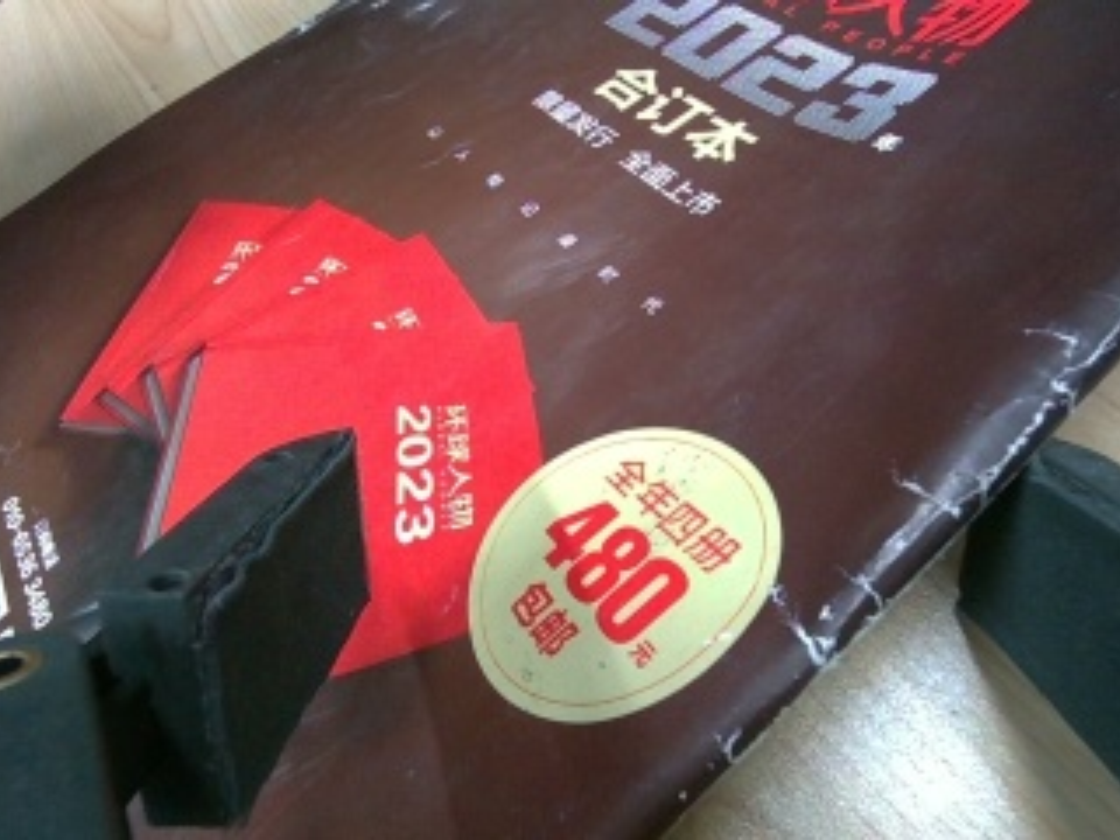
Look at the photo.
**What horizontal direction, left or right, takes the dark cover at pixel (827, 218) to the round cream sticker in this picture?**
left

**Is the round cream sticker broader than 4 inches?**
no

